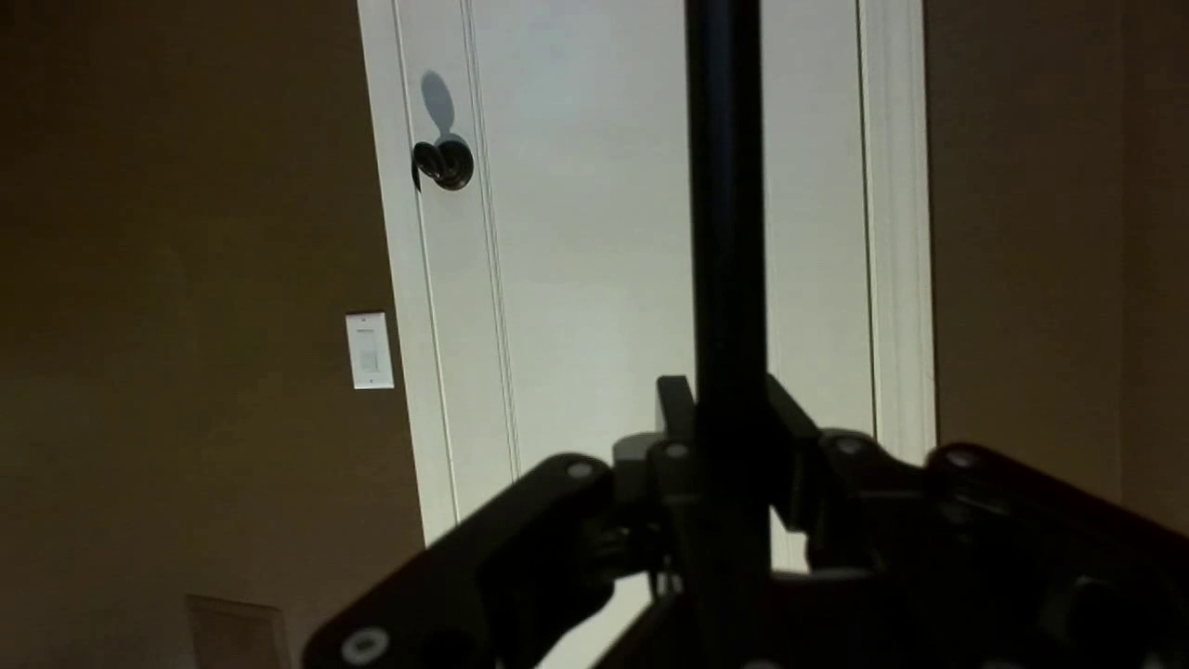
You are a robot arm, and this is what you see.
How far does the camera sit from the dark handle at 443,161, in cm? 93.2 cm
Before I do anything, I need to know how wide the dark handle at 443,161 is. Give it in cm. 7.9 cm
